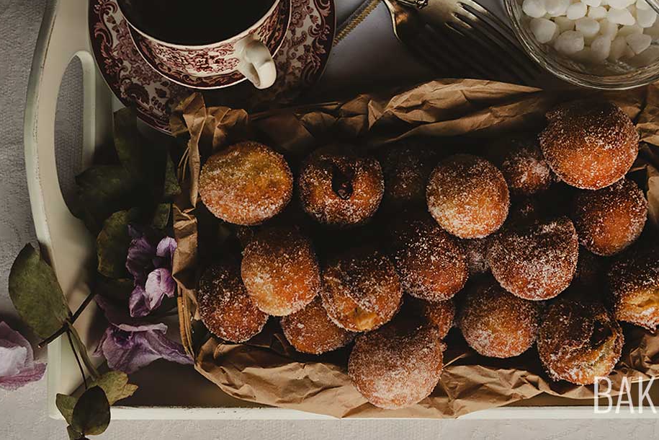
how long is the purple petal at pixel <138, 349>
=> Around 5.6 cm, longest side.
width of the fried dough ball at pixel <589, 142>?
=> The fried dough ball at pixel <589, 142>: about 5.4 cm.
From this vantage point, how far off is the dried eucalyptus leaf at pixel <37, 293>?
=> Its depth is about 53.3 cm.
